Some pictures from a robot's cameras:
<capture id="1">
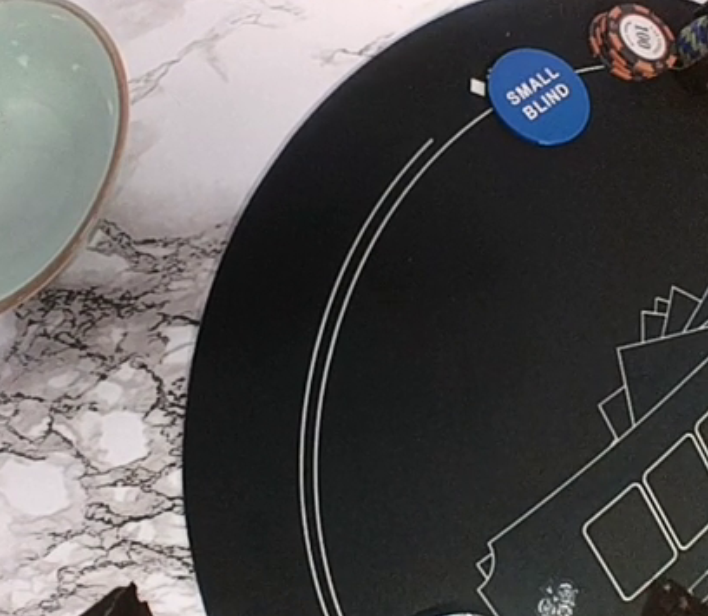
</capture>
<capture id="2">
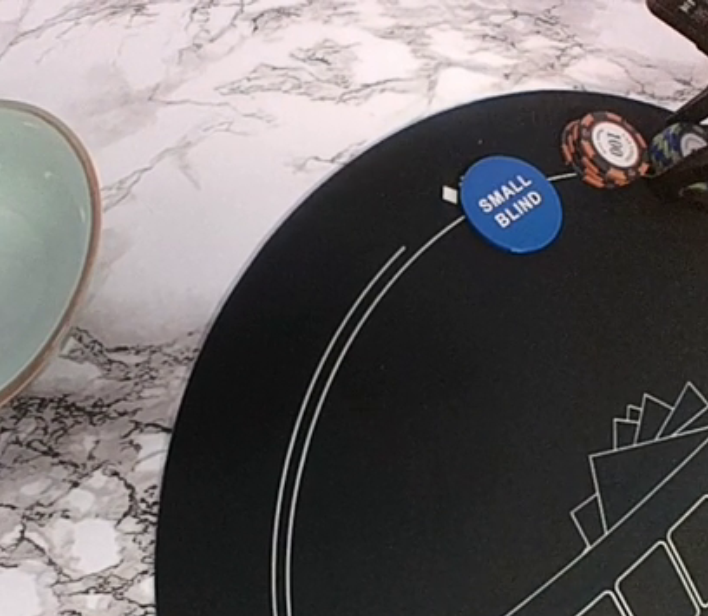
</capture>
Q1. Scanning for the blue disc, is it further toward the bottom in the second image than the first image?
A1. Yes.

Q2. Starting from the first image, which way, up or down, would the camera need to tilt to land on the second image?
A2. Up.

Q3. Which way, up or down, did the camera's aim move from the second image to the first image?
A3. Down.

